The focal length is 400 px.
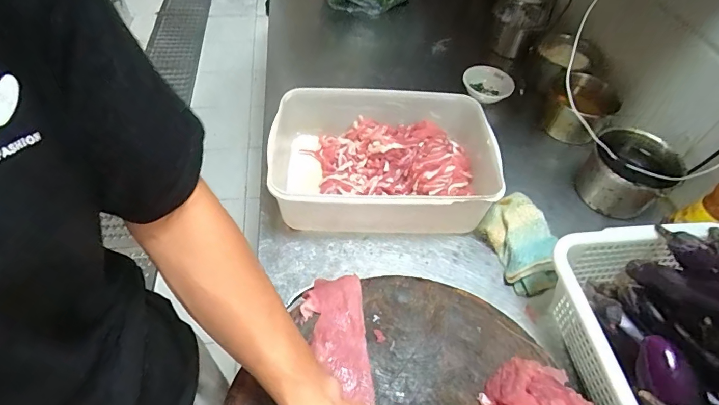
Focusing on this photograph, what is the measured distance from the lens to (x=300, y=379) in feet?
1.17

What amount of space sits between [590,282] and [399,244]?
31.2cm

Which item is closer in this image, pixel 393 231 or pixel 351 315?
pixel 351 315

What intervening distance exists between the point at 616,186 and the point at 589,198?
0.05m

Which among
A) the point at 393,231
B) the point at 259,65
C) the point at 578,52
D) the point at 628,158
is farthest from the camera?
the point at 259,65

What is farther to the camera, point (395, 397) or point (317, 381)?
point (395, 397)

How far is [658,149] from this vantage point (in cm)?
77.7

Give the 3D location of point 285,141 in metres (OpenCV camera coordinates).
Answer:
(-0.152, -0.125, 0.825)

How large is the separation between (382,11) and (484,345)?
923mm

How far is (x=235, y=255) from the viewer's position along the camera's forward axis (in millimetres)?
367

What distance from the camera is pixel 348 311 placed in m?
0.52

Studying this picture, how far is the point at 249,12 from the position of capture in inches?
96.58

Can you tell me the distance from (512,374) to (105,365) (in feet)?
1.36

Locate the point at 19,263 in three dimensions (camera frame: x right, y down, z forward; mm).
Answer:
(-224, 40, 265)

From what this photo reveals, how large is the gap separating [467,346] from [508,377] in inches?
2.54

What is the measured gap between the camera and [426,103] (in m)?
0.76

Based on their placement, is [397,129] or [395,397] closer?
[395,397]

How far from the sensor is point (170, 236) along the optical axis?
337 mm

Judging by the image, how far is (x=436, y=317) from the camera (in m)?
0.53

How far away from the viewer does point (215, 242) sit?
356 mm

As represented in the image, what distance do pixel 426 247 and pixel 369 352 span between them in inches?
9.78

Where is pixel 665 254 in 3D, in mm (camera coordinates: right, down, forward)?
(472, 81, 621)

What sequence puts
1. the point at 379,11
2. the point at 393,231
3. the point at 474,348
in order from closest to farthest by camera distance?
1. the point at 474,348
2. the point at 393,231
3. the point at 379,11
